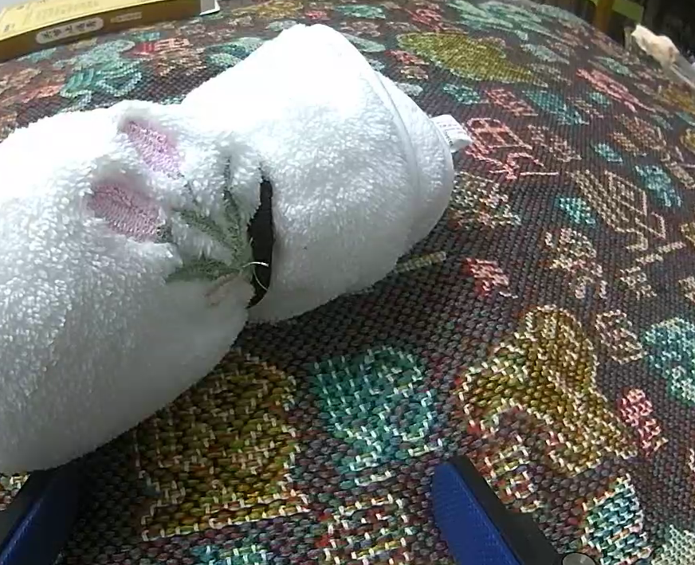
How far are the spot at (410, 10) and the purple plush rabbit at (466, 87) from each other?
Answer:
There isn't a purple plush rabbit in this view.
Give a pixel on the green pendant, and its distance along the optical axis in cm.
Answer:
I don't see any green pendant in this image.
